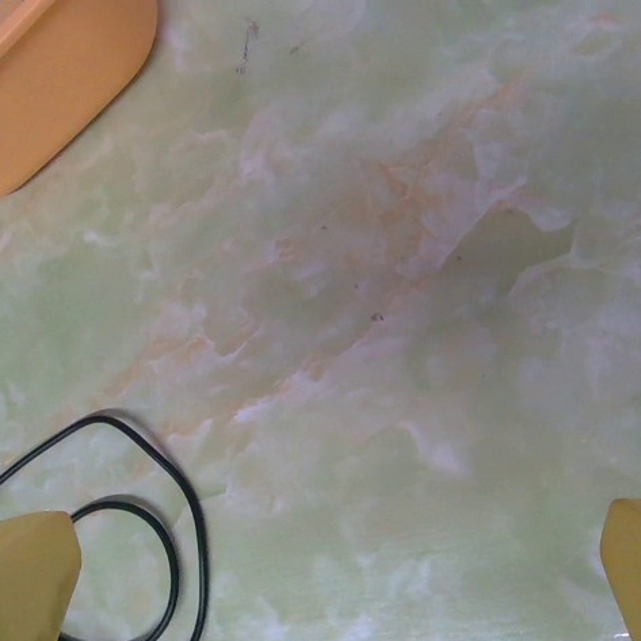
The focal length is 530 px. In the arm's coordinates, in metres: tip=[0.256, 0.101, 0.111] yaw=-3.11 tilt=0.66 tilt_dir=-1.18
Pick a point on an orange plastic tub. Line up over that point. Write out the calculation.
Orange plastic tub: pixel (2, 111)
Going straight down, the gripper lands at: (411, 475)
Offset right in the image ~ -0.144 m
Offset up in the image ~ 0.139 m
Image right, in the arm's axes = (cos(yaw), sin(yaw)) = (cos(-3.11), sin(-3.11)) = (-1.000, -0.032)
Image up, in the arm's axes = (-sin(yaw), cos(yaw)) = (0.032, -1.000)
Move = offset right * image right + offset up * image up = -0.144 * (-1.000, -0.032) + 0.139 * (0.032, -1.000) = (0.148, -0.134) m
Goal = tip + move = (0.256, 0.101) + (0.148, -0.134) = (0.404, -0.033) m
Distance to move = sqrt(0.148**2 + (-0.134)**2) = 0.200 m
Lined up already (within 0.02 m)? 0.200 >= 0.02, so no
